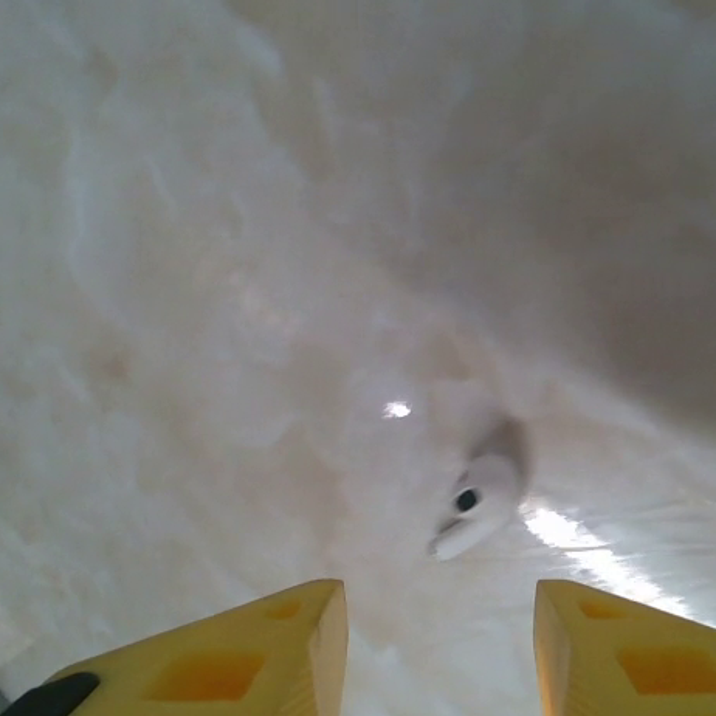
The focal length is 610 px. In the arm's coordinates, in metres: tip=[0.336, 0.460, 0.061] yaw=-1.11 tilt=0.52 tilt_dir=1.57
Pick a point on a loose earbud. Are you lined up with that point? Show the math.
Loose earbud: pixel (476, 504)
Where the gripper would land: (536, 496)
Offset right in the image ≈ -0.010 m
Offset up in the image ≈ 0.000 m
Image right, in the arm's axes = (cos(yaw), sin(yaw)) = (cos(-1.11), sin(-1.11)) = (0.445, -0.896)
Image up, in the arm's axes = (-sin(yaw), cos(yaw)) = (0.896, 0.445)
Move = offset right × image right + offset up × image up = -0.010 × (0.445, -0.896) + 0.000 × (0.896, 0.445) = (-0.004, 0.009) m
Target = tip + move = (0.336, 0.460) + (-0.004, 0.009) = (0.332, 0.469) m
Distance to move = √((-0.004)² + 0.009²) = 0.010 m
Lined up (within 0.02 m)? 0.010 < 0.02, so yes
